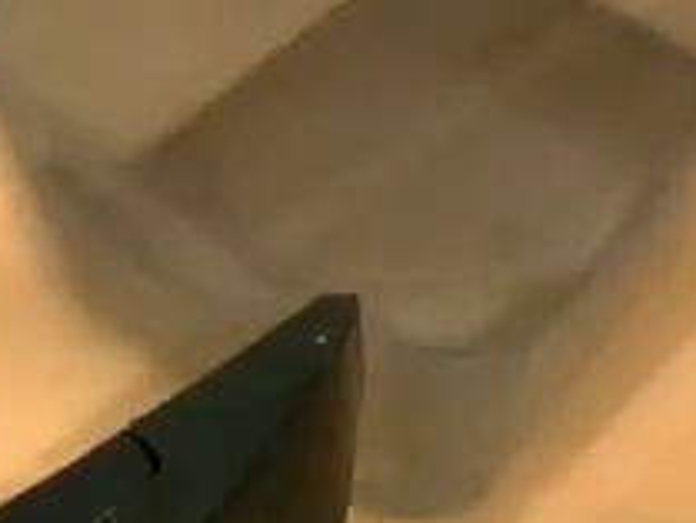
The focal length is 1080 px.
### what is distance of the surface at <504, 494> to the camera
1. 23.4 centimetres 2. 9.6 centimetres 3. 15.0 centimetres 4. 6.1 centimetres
1.

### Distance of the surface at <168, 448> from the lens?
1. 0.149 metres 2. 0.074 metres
2.

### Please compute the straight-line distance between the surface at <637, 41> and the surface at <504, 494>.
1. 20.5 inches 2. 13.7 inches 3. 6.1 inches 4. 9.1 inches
3.

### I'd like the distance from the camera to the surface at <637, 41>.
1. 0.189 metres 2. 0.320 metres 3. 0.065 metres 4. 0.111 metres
2.

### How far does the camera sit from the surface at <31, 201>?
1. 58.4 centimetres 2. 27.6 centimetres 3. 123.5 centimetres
2.

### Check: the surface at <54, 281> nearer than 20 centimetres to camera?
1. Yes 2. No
2.

